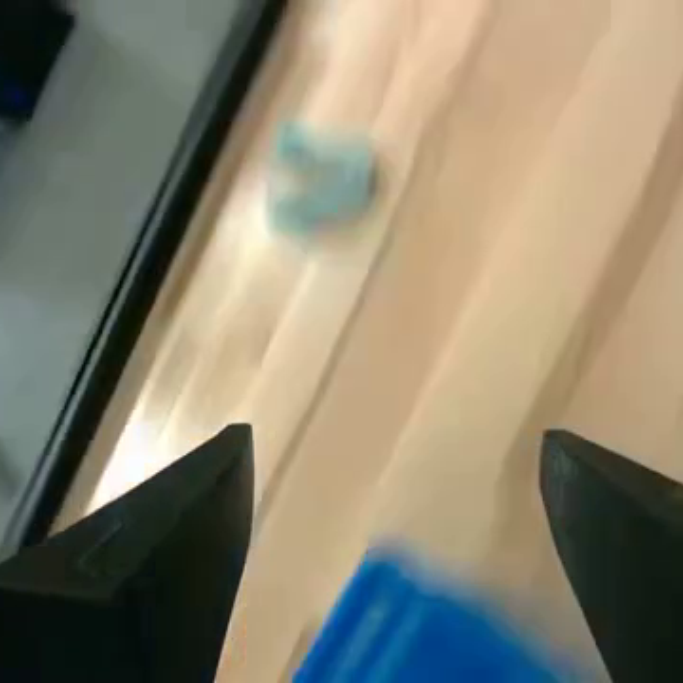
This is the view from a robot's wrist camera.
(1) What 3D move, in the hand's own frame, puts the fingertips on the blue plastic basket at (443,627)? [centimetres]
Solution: Right: 3.1 cm, down: 13.9 cm, forward: 10.2 cm.
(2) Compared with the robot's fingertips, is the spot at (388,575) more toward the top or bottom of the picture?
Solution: Bottom.
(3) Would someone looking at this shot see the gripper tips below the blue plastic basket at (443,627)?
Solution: No.
